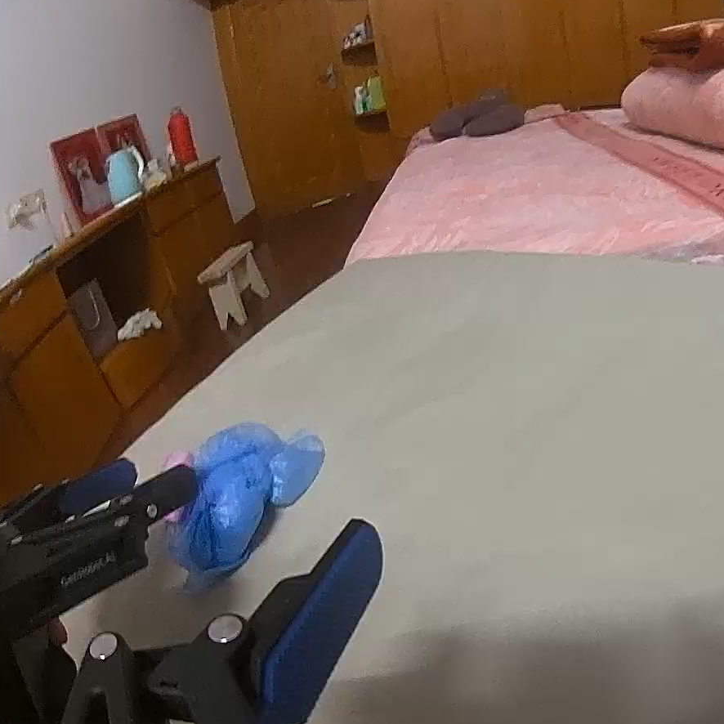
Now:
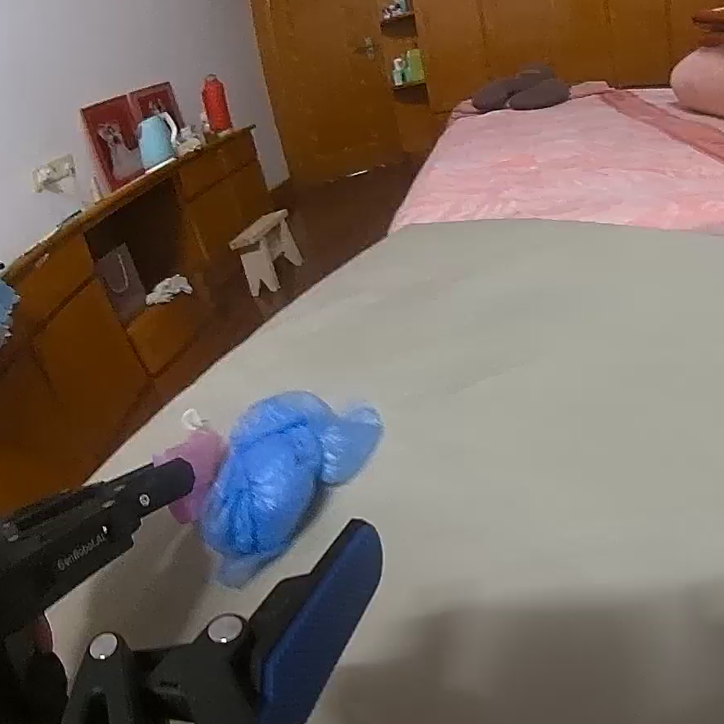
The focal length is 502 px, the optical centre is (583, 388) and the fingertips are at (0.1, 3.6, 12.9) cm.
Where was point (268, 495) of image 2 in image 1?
[223, 515]
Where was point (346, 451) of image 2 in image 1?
[292, 476]
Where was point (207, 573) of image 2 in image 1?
[176, 586]
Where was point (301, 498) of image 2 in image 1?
[253, 518]
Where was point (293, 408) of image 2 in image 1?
[246, 438]
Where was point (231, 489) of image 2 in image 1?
[194, 511]
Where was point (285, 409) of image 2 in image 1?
[238, 439]
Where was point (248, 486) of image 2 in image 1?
[207, 508]
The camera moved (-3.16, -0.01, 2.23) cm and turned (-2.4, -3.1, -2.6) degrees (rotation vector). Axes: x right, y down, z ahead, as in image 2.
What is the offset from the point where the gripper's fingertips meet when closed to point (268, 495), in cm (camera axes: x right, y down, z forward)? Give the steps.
In image 1: (223, 515)
Lens distortion: too large to triangulate
Estimated depth ~ 18.9 cm
Right of the camera ~ -14.1 cm
Down from the camera ~ 4.8 cm
Offset = (right, down, depth) - fingertips = (-14.1, 4.8, 18.9) - (0.1, 3.6, 12.9) = (-14.2, 1.2, 6.0) cm
If I closed now, would that point be between the fingertips? no
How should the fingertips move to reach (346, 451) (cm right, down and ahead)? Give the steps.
In image 1: (292, 476)
Lens distortion: too large to triangulate
Estimated depth ~ 23.8 cm
Right of the camera ~ -12.2 cm
Down from the camera ~ 3.3 cm
Offset = (right, down, depth) - fingertips = (-12.2, 3.3, 23.8) - (0.1, 3.6, 12.9) = (-12.3, -0.3, 10.9) cm
If I closed now, would that point be between the fingertips? no
